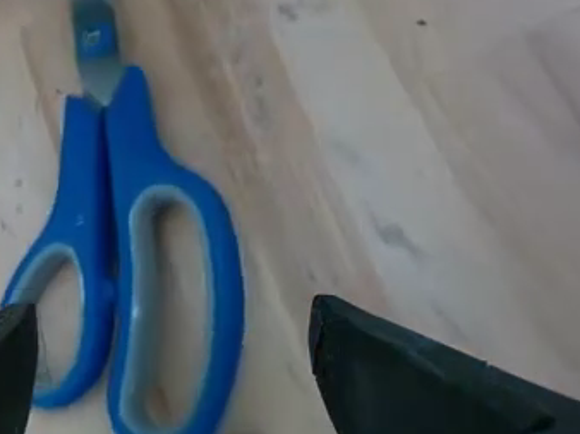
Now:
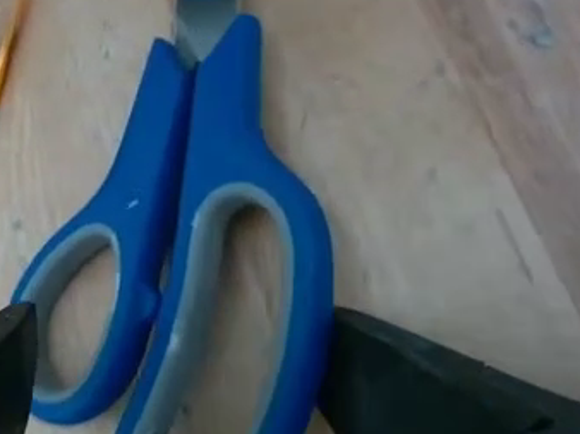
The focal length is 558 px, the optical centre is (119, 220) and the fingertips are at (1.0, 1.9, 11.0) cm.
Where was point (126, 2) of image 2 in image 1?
[5, 78]
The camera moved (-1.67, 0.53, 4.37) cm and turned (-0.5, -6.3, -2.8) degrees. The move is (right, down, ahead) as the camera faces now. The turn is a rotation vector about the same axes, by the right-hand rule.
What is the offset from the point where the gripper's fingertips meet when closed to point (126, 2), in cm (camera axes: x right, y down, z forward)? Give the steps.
In image 1: (5, 78)
Lens distortion: small
Without the rotation = (5, 78) rotated by (0.5, 6.3, 2.8) degrees = (75, 71)
Shift in y = 71 - 2 = 69 px
Pixels from centre = 71 - 220 = -149 px
Depth = (focal length · move down - pixels from centre · move ahead) / shift = (558 · 0.53 - (-149) · 4.37) / 69 = (295.74 - (-651.13)) / 69 = 946.87 / 69 = 13.7 cm
Right of the camera = (x - centre x) · depth / focal length = (126 - 119) · 13.7 / 558 = 0.2 cm
Down from the camera = (y - centre y) · depth / focal length = (2 - 220) · 13.7 / 558 = -5.4 cm
Offset = (right, down, depth) - fingertips = (0.2, -5.4, 13.7) - (1.0, 1.9, 11.0) = (-0.8, -7.3, 2.7) cm
Between the fingers? no
